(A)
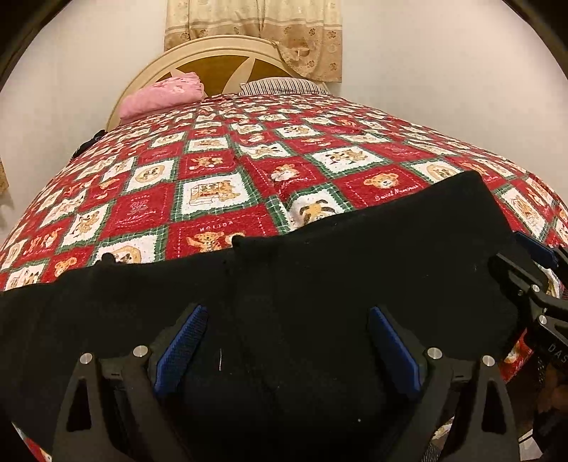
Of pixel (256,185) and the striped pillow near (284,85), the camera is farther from the striped pillow near (284,85).
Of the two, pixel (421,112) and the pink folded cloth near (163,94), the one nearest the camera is the pink folded cloth near (163,94).
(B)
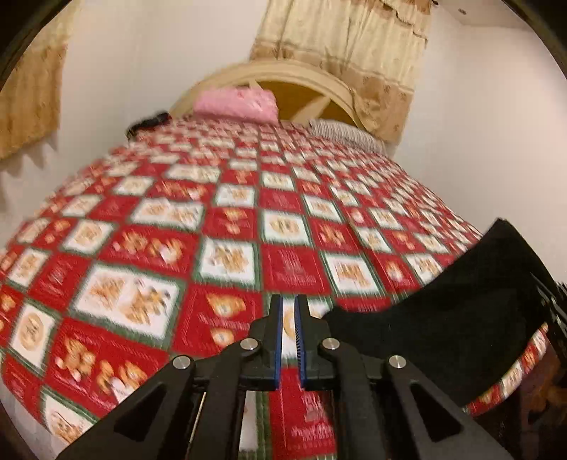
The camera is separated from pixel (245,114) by 118.3 centimeters.
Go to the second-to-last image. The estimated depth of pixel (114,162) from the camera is 35.1 centimeters.
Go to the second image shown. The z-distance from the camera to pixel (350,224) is 44.4 centimeters.
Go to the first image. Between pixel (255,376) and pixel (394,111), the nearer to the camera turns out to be pixel (255,376).
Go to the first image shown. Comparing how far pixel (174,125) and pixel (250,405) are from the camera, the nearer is pixel (250,405).
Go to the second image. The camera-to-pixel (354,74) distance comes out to 138.1 centimeters.
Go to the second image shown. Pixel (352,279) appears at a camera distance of 31.7 centimeters.
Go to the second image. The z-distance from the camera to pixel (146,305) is 20.3 centimeters.
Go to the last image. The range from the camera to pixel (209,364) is 6.6 centimeters.
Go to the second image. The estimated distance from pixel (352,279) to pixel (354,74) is 191.0 centimeters.
